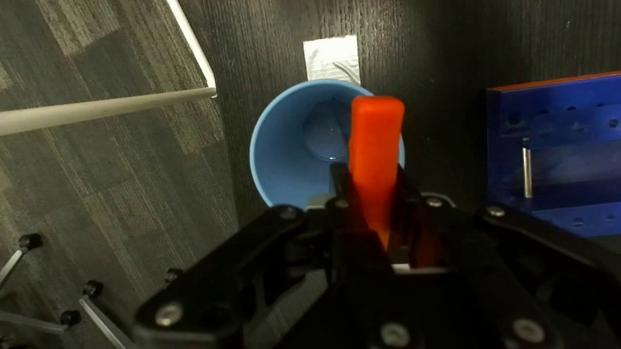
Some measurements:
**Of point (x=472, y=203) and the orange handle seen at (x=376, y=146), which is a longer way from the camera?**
point (x=472, y=203)

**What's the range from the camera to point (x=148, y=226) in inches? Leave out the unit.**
54.7

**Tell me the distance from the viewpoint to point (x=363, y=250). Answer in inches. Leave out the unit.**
3.7

